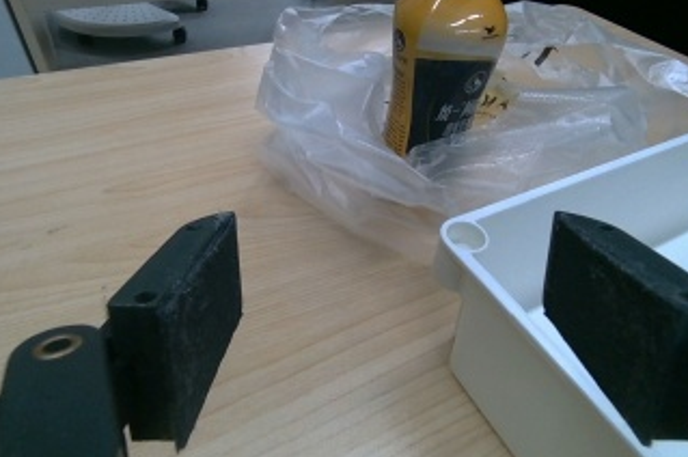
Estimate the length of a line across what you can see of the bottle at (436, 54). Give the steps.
Physical span: about 5.1 cm
Edges: (393, 52), (496, 59)
Apparent span = sqrt((496 - 393)^2 + (59 - 52)^2) = 103 px
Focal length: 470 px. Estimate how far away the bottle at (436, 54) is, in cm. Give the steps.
Depth = focal length * physical span / apparent span = 470 * 5.1 / 103 = 23.3 cm
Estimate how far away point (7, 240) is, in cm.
26.5
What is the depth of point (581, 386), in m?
0.140
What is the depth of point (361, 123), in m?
0.245
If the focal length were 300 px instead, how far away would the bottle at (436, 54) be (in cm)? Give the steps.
Depth = focal length * physical span / apparent span = 300 * 5.1 / 103 = 14.9 cm
